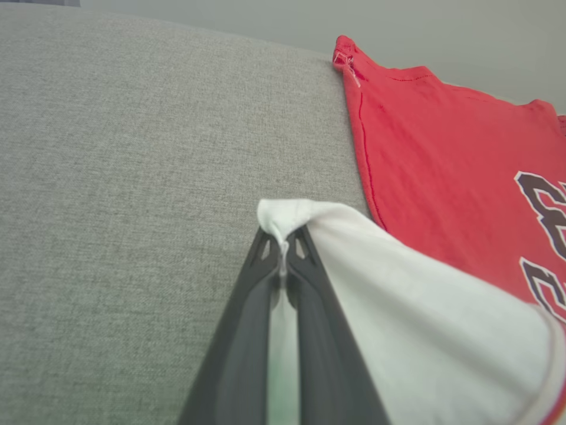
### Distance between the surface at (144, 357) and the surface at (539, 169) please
Straight line: 30.7 cm.

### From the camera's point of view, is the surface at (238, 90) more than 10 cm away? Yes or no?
Yes

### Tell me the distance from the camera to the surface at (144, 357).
About 10.4 cm.

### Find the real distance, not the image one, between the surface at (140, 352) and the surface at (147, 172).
It comes to 8.8 cm.

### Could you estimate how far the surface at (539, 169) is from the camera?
23.6 cm from the camera.

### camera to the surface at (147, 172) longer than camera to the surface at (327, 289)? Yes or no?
Yes

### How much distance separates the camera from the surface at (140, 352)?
The camera is 10.5 cm from the surface at (140, 352).

